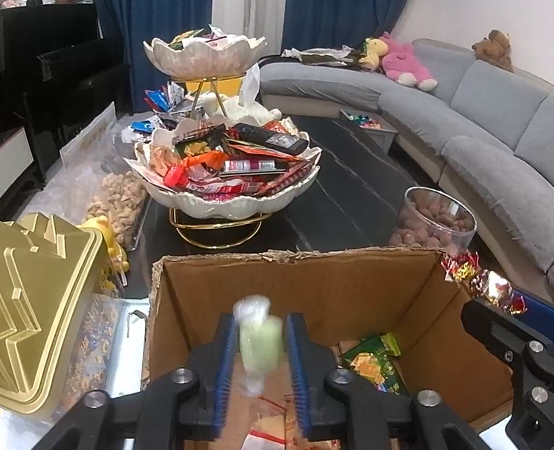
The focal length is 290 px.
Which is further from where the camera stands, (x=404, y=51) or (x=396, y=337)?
(x=404, y=51)

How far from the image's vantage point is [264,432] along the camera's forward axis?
0.207m

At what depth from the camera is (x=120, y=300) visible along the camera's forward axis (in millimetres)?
312

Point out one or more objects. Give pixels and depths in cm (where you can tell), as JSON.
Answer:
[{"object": "red-and-gold foil-wrapped sweet", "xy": [477, 279]}, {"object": "dark marbled desk", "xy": [359, 206], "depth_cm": 53.8}, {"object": "open brown cardboard box", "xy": [312, 286], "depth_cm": 22.0}, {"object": "gold stepped plastic lid", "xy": [24, 314], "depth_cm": 15.4}, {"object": "green-and-yellow snack packet", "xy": [376, 364], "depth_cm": 25.2}, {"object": "blurred pale-green wrapped sweet", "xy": [258, 345], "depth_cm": 10.9}]

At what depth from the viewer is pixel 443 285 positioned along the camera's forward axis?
0.729 feet

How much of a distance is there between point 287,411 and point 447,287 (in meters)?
0.185

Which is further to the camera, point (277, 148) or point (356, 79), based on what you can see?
point (356, 79)

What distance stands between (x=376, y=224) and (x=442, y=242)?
0.746 feet

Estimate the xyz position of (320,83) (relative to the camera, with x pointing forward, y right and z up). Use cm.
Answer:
(160.8, 27.1, 86.4)

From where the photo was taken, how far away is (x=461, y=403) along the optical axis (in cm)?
17.6

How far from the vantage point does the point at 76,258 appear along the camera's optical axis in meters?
0.230

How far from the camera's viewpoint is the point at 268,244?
17.04 inches

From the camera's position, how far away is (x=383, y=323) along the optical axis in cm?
27.9

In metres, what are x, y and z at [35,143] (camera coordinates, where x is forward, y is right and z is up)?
(1.099, -1.265, 0.470)

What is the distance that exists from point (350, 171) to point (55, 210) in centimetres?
130.8

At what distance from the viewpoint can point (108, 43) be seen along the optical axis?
5.238 feet

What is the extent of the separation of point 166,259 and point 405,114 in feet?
5.071
